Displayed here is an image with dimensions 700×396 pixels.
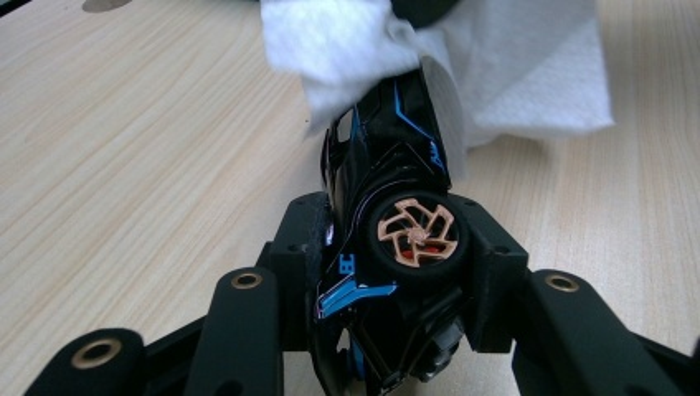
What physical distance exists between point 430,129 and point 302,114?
0.403 feet

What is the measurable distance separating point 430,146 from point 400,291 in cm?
3.7

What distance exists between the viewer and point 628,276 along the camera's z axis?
0.424 ft

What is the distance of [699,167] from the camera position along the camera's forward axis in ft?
0.507

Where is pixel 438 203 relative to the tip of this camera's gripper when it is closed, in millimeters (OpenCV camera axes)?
(10, -5, -29)

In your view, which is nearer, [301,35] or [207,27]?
[301,35]

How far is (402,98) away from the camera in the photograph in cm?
9.3

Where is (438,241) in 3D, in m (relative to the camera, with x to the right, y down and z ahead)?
(0.020, 0.010, 0.078)

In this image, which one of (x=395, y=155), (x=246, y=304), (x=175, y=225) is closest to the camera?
(x=246, y=304)

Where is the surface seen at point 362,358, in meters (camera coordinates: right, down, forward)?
(0.003, 0.037, 0.082)

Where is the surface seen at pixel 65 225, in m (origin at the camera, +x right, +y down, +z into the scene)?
(-0.135, 0.013, 0.169)

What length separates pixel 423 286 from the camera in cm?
7.5

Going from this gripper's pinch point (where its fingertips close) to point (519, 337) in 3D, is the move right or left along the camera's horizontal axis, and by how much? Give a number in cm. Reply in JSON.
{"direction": "right", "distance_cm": 2.4}

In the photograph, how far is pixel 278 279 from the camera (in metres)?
0.072

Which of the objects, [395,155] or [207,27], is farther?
[207,27]

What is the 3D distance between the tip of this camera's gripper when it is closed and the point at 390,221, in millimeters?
32

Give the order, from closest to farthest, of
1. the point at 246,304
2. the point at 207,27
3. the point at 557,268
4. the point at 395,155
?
the point at 246,304 → the point at 395,155 → the point at 557,268 → the point at 207,27

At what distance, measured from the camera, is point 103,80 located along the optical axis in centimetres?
24.3

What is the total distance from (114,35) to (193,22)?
0.064 m

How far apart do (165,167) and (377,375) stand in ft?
0.517

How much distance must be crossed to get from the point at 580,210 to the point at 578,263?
0.025 metres

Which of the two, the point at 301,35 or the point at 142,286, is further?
the point at 142,286

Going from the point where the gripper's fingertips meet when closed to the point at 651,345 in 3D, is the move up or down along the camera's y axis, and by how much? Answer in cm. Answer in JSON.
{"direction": "down", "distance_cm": 1.8}

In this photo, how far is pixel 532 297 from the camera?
0.066m

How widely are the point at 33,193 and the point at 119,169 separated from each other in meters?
0.044

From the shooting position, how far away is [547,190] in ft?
0.509

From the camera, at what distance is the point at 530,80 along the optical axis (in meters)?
0.142
